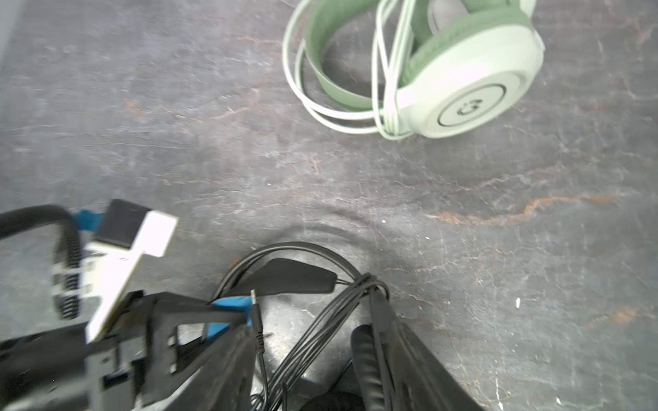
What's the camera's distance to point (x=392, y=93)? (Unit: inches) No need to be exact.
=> roughly 7 in
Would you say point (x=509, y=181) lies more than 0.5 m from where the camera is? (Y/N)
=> N
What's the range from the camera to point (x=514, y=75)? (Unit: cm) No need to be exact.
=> roughly 17 cm
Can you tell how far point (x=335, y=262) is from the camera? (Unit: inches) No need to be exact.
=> roughly 9 in
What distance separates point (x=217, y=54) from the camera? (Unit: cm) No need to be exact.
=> roughly 30 cm
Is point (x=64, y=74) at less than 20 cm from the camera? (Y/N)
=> N
